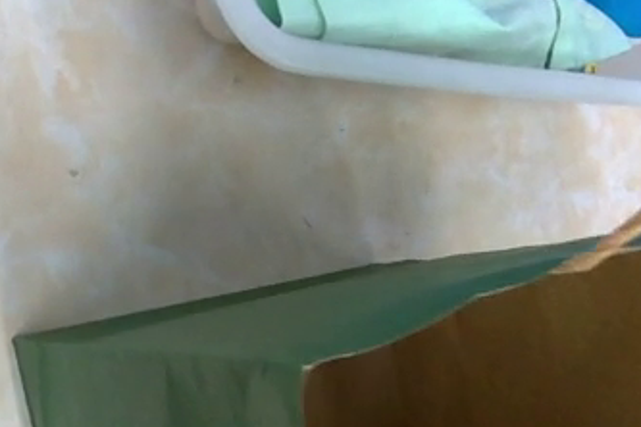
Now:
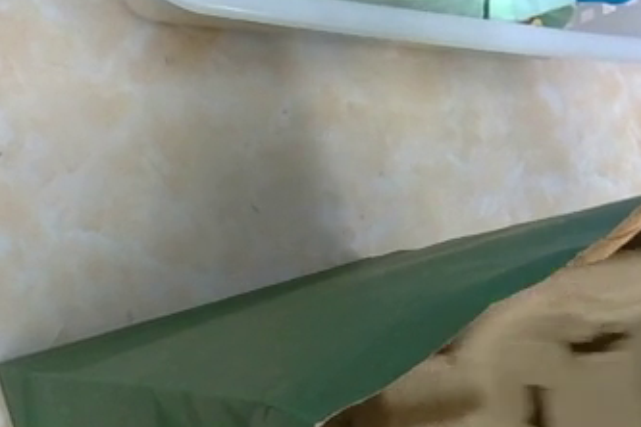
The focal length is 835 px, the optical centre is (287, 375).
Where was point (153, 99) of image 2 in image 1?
[219, 117]
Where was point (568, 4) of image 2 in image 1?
[626, 49]
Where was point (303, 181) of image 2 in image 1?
[354, 198]
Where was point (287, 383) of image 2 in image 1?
moved
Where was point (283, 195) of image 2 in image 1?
[336, 211]
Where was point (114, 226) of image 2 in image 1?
[179, 242]
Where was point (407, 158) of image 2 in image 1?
[451, 174]
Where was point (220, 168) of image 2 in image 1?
[279, 185]
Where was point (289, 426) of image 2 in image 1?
moved
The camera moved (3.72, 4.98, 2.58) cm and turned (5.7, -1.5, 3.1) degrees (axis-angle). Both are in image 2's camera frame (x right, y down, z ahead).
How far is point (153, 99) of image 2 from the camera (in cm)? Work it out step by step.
Match in image 1: (219, 117)
Lens distortion: small
Corrected for the turn = (219, 117) rotated by (-5.7, 1.5, -3.1) degrees = (231, 209)
Disparity in y = 209 - 99 = 110 px
Pixels from centre = 209 - 375 = -166 px
Depth = (focal length * move down - pixels from centre * move ahead) / disparity = (835 * 4.98 - (-166) * 2.58) / 110 = (4158.3 - (-428.28)) / 110 = 4586.58 / 110 = 41.7 cm
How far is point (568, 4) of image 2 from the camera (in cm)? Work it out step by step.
Match in image 1: (626, 49)
Lens distortion: small
Corrected for the turn = (626, 49) rotated by (-5.7, 1.5, -3.1) degrees = (624, 121)
Disparity in y = 121 - 4 = 117 px
Pixels from centre = 121 - 375 = -254 px
Depth = (focal length * move down - pixels from centre * move ahead) / disparity = (835 * 4.98 - (-254) * 2.58) / 117 = (4158.3 - (-655.32)) / 117 = 4813.62 / 117 = 41.1 cm
